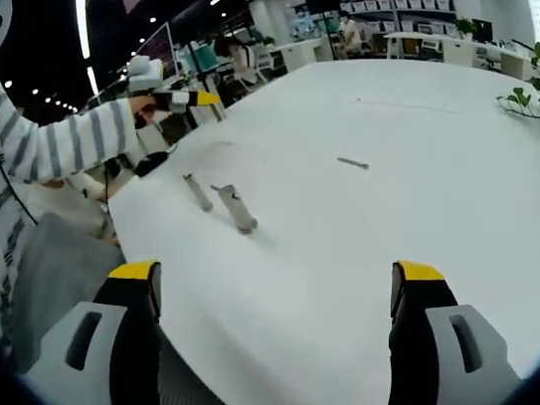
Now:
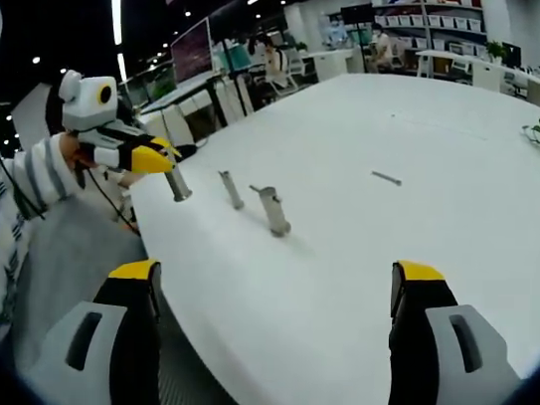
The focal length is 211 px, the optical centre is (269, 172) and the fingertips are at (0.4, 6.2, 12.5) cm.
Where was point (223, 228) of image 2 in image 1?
[195, 231]
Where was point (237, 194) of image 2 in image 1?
[204, 196]
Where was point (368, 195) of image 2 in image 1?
[334, 182]
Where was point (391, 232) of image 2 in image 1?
[361, 219]
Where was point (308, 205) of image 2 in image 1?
[274, 199]
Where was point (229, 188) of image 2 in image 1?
[195, 191]
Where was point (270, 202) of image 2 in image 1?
[230, 200]
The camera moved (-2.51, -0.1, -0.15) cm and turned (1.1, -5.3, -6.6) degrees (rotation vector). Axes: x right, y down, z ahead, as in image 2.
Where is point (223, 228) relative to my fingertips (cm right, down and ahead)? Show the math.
In image 1: (195, 231)
Lens distortion: too large to triangulate
Estimated depth ≈ 29.3 cm
Right of the camera ≈ -6.7 cm
Down from the camera ≈ 8.1 cm
Offset = (right, down, depth) - fingertips = (-6.7, 8.1, 29.3) - (0.4, 6.2, 12.5) = (-7.1, 1.9, 16.8) cm
Between the fingers? no
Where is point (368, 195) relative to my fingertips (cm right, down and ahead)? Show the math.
In image 1: (334, 182)
Lens distortion: too large to triangulate
Estimated depth ≈ 27.0 cm
Right of the camera ≈ 13.7 cm
Down from the camera ≈ 3.2 cm
Offset = (right, down, depth) - fingertips = (13.7, 3.2, 27.0) - (0.4, 6.2, 12.5) = (13.3, -3.0, 14.5) cm
Between the fingers? no
